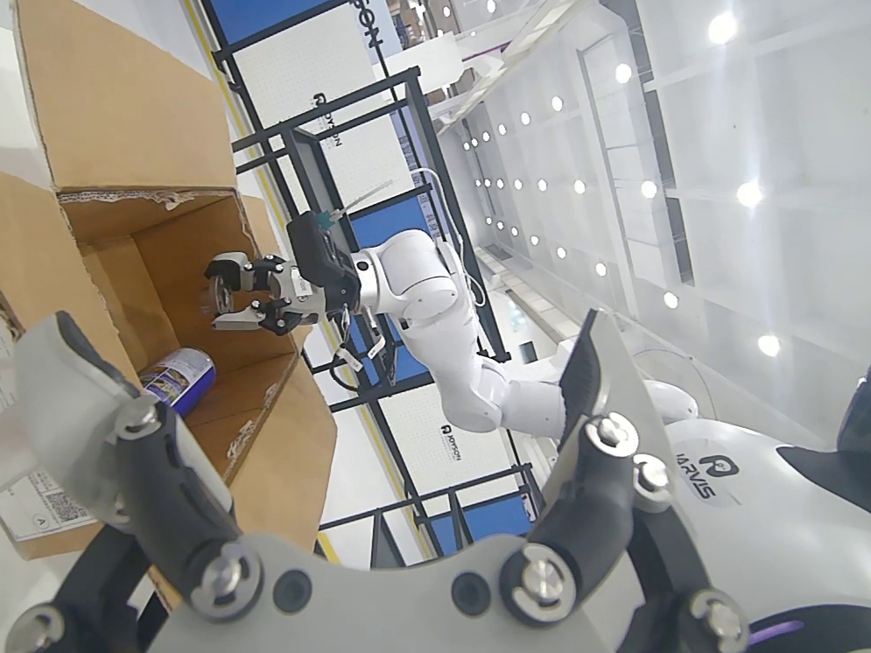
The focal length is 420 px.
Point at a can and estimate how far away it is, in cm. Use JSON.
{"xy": [181, 376], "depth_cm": 44.7}
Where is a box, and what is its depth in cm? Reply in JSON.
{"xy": [115, 136], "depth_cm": 28.5}
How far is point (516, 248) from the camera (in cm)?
680.1
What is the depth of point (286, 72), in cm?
297.0
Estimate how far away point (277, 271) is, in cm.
46.8
